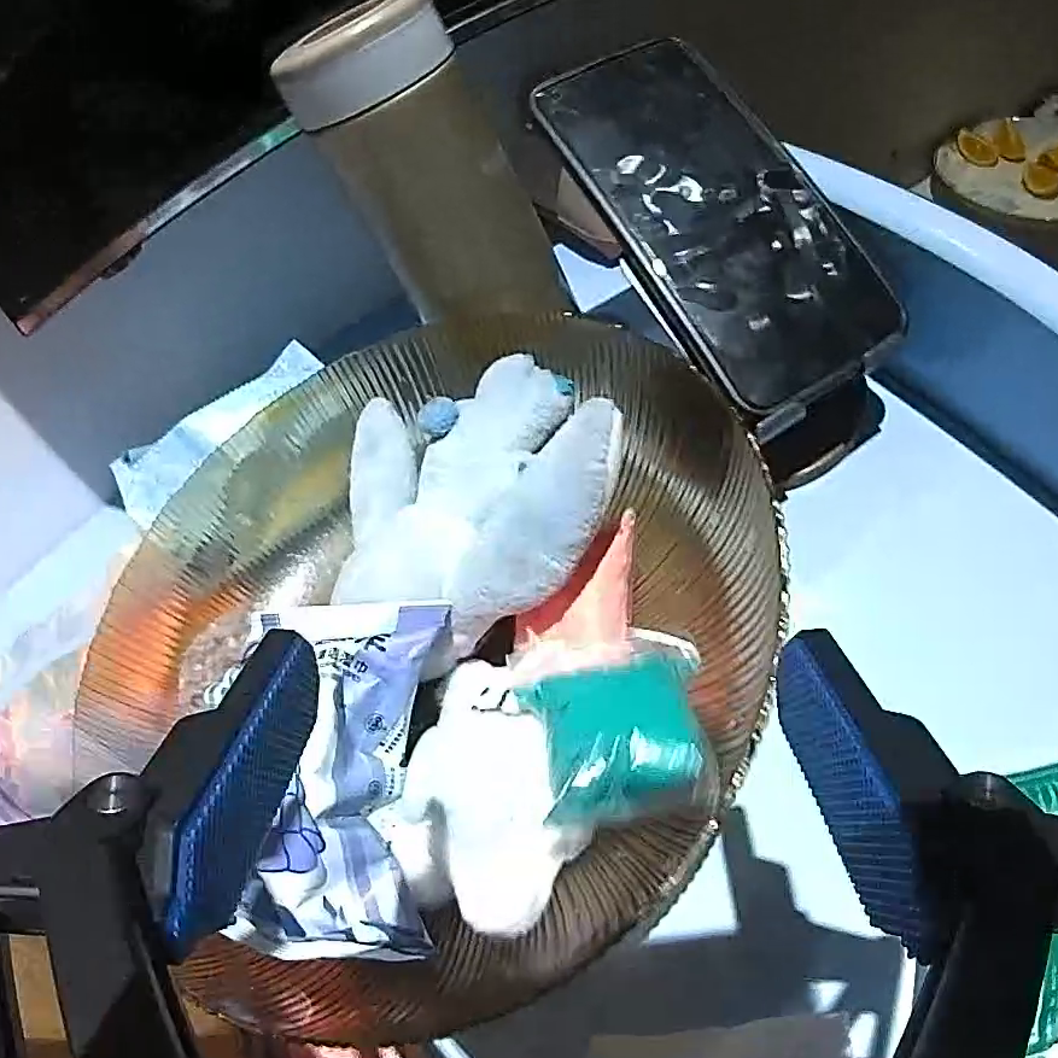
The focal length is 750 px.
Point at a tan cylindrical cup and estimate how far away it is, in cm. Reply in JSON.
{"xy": [375, 88], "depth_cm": 24.3}
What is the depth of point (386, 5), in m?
0.235
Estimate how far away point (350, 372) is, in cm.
33.2
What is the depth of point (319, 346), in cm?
49.1
